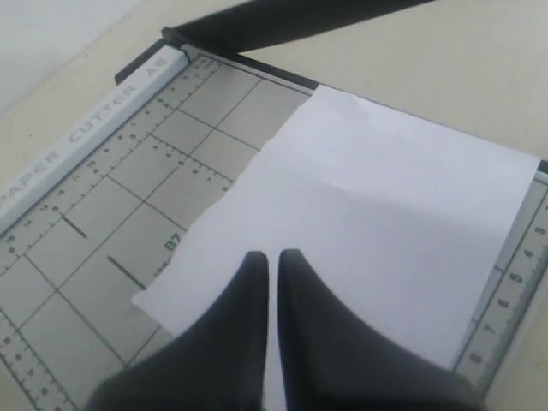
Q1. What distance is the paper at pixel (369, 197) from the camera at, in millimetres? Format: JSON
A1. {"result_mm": 167}

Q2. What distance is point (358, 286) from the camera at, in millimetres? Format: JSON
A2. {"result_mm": 148}

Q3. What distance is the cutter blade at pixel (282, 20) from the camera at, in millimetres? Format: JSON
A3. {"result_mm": 191}

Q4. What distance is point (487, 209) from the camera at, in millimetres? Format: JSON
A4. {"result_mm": 154}

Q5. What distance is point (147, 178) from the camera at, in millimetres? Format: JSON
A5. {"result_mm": 202}

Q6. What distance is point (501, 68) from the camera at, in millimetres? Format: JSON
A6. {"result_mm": 243}

